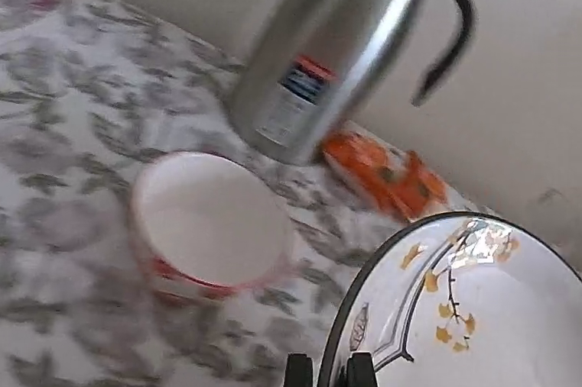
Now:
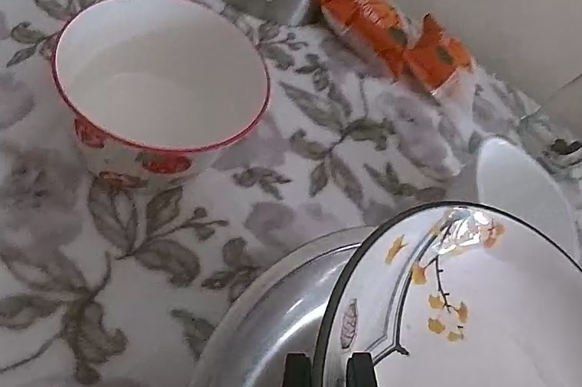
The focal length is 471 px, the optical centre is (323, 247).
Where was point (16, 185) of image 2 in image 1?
[95, 296]
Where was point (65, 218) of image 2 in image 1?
[135, 324]
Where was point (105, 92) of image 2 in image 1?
[159, 224]
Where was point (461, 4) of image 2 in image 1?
[441, 135]
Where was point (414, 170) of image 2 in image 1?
hidden
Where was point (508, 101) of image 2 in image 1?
hidden
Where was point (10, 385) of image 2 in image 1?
out of view
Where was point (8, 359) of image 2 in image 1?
out of view
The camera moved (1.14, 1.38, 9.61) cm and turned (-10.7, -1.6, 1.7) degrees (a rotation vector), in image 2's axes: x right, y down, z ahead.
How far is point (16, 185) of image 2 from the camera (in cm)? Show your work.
Same point in image 1: (95, 296)
Lens distortion: too large to triangulate
Depth by eye ~ 20.4 cm
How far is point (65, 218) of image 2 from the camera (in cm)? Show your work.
Same point in image 1: (135, 324)
Lens distortion: too large to triangulate
Depth by eye ~ 21.3 cm
